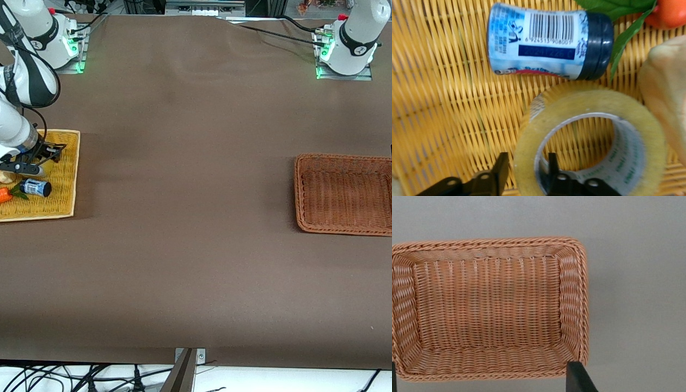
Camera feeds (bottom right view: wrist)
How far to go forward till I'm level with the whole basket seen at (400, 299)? 33.9 centimeters
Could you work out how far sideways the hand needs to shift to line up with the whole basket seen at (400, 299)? 16.5 centimeters to the left
